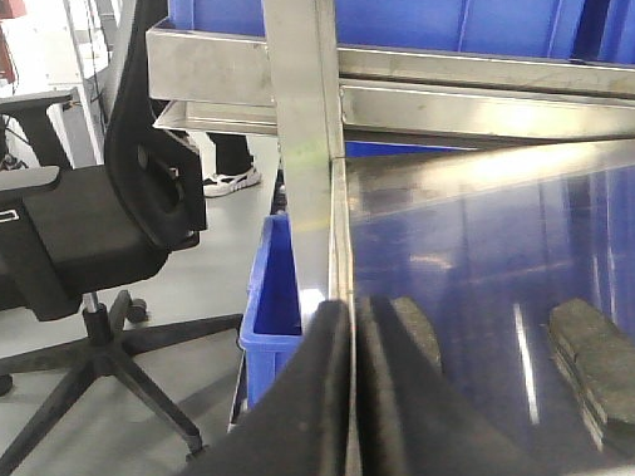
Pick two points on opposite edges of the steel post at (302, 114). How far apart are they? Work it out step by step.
True size: about 6.1 cm
Edge pixels: (277, 117), (341, 111)
Size in the image = sqrt((341 - 277)^2 + (117 - 111)^2) = 64 px
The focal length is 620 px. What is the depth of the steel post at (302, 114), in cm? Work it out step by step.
Depth = focal length * true size / size in the image = 620 * 6.1 / 64 = 59.1 cm
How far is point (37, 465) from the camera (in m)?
1.295
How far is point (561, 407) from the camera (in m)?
0.301
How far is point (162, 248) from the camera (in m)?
1.105
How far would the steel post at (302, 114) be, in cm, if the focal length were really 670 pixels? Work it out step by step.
Depth = focal length * true size / size in the image = 670 * 6.1 / 64 = 63.9 cm
